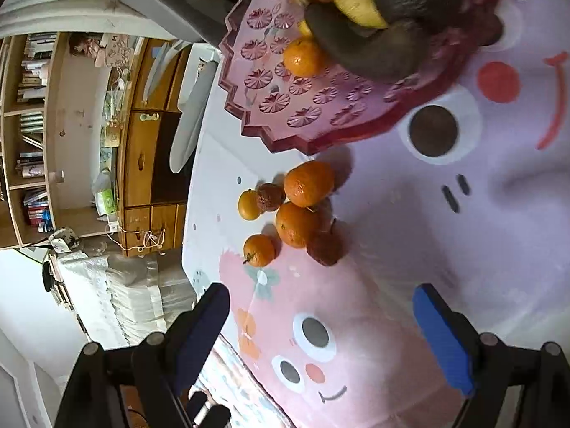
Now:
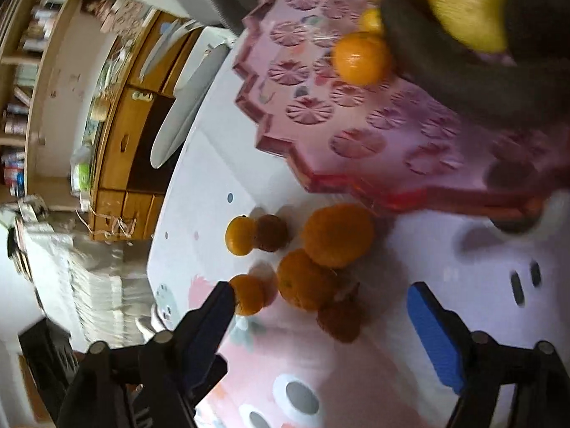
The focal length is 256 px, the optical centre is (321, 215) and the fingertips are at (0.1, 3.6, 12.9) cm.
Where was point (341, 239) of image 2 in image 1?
[310, 186]
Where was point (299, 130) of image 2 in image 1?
[267, 118]
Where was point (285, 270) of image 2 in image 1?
[279, 219]
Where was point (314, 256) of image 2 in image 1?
[296, 203]
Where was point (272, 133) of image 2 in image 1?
[250, 124]
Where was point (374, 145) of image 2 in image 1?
[313, 115]
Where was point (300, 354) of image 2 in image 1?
[306, 291]
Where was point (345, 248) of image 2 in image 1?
[315, 192]
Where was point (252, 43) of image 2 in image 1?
[228, 63]
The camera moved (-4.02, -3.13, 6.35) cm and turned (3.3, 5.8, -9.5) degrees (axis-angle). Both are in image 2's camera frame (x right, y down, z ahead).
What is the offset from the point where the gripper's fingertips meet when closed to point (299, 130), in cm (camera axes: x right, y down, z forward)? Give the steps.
Same point in image 1: (267, 118)
Lens distortion: too large to triangulate
Estimated depth ≈ 13.6 cm
Right of the camera ≈ -1.2 cm
Down from the camera ≈ -4.7 cm
From the fingertips = (right, down, depth) - fingertips = (-1.2, -4.7, 13.6) - (0.1, 3.6, 12.9) = (-1.3, -8.3, 0.7) cm
Is that point where the fingertips would close? no
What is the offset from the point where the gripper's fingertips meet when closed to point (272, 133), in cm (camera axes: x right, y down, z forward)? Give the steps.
Same point in image 1: (250, 124)
Lens distortion: too large to triangulate
Estimated depth ≈ 13.4 cm
Right of the camera ≈ -2.7 cm
Down from the camera ≈ -4.5 cm
From the fingertips = (right, down, depth) - fingertips = (-2.7, -4.5, 13.4) - (0.1, 3.6, 12.9) = (-2.8, -8.1, 0.5) cm
Is that point where the fingertips would close? no
